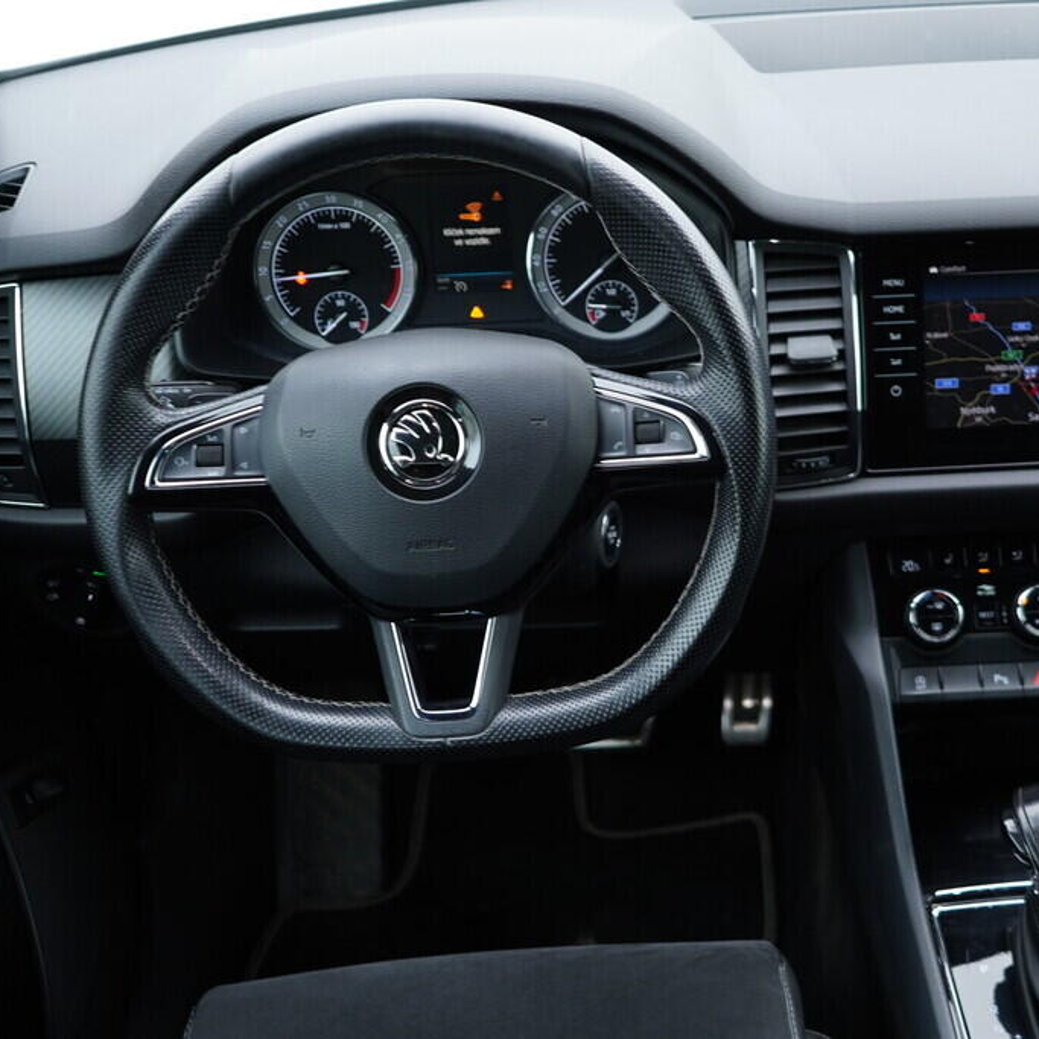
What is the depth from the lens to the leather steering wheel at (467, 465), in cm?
84.7
